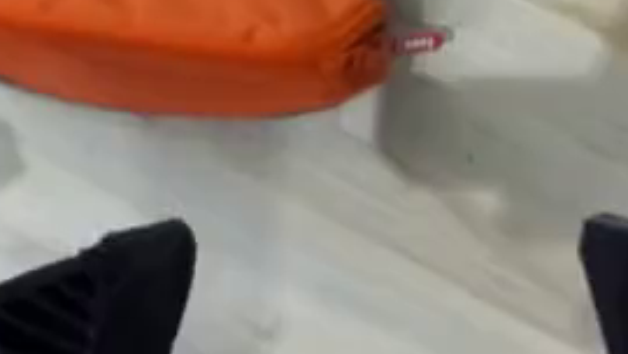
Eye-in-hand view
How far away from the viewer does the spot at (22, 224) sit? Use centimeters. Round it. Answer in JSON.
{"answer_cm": 47}

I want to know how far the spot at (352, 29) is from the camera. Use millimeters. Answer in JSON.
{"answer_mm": 323}

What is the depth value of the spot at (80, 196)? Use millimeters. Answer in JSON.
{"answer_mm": 452}

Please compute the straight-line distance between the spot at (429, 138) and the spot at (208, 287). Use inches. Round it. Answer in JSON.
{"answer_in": 6}

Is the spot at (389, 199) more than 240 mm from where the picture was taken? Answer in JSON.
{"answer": true}

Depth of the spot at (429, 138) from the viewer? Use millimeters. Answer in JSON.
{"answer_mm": 392}

